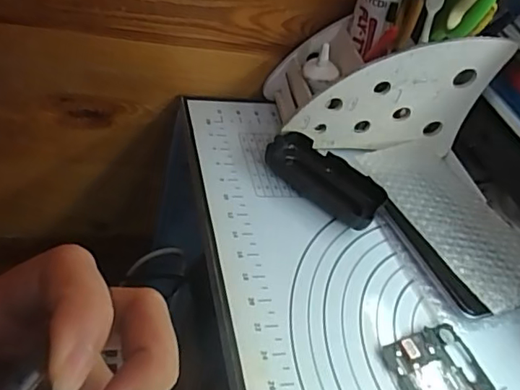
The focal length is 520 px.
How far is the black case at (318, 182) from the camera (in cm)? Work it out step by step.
Edges: (267, 145), (374, 217)
Physical size ≈ 11.5 cm
Size in pixels = √((374 − 267)² + (217 − 145)²) = 129 px
Depth = focal length × physical size ÷ size in pixels = 520 × 11.5 ÷ 129 = 46.4 cm
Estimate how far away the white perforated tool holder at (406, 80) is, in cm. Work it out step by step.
Edges: (264, 94), (515, 46)
Physical size ≈ 25.1 cm
Size in pixels = √((515 − 264)² + (94 − 46)²) = 256 px
Depth = focal length × physical size ÷ size in pixels = 520 × 25.1 ÷ 256 = 51.0 cm
